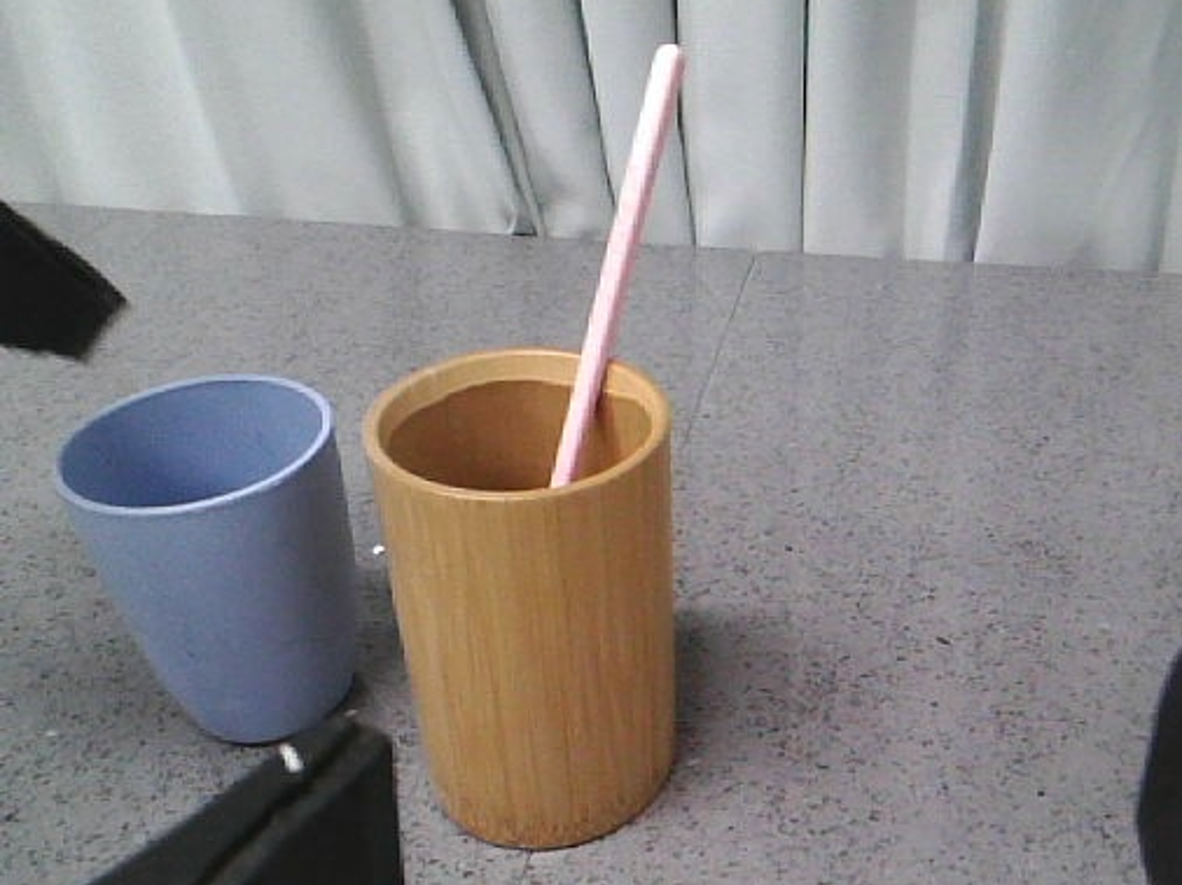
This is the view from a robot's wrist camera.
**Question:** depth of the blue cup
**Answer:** That's 33 cm.

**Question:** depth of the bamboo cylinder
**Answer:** That's 30 cm.

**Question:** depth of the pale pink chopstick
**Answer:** That's 32 cm.

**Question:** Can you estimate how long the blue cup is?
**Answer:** About 12 cm.

